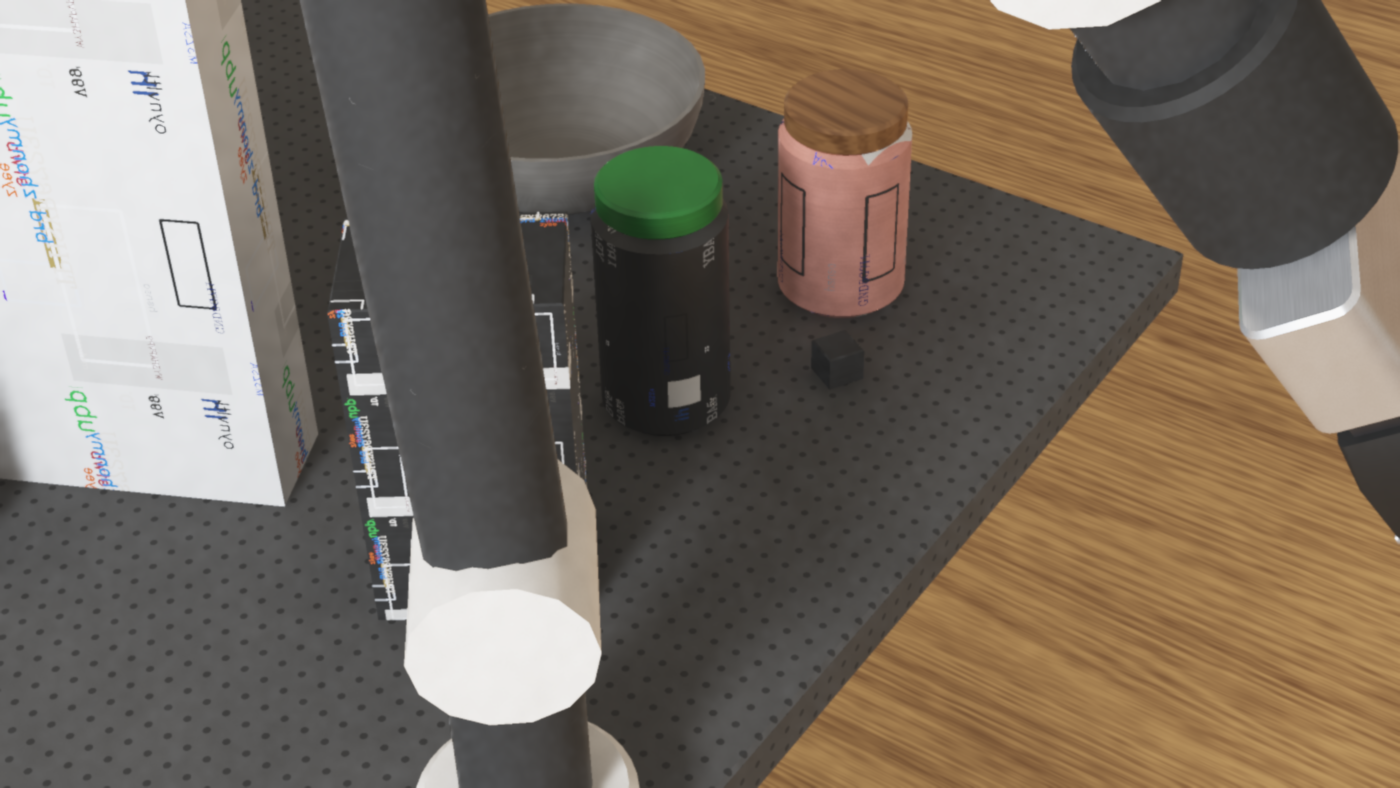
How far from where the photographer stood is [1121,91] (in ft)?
1.928

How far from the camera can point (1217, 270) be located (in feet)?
8.823

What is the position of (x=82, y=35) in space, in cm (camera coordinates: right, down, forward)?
(-25.2, -14.6, 84.8)

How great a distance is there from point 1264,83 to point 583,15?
0.727 meters

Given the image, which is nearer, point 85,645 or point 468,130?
point 468,130

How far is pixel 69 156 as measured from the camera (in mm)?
889

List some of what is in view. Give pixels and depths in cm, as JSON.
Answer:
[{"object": "jar", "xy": [662, 289], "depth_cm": 97.4}]

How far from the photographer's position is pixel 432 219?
0.617 meters

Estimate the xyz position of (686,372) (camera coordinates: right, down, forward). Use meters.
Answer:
(-0.007, -0.010, 1.008)

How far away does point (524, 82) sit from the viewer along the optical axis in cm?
125.6

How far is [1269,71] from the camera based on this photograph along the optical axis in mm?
568

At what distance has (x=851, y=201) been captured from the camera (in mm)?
1056

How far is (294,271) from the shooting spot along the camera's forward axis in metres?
1.153

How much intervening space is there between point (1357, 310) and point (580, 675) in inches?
11.49

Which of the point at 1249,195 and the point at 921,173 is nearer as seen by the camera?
the point at 1249,195

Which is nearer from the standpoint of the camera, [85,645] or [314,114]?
[85,645]

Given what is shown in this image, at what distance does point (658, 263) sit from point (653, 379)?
70 mm

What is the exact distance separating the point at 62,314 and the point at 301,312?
0.631 feet
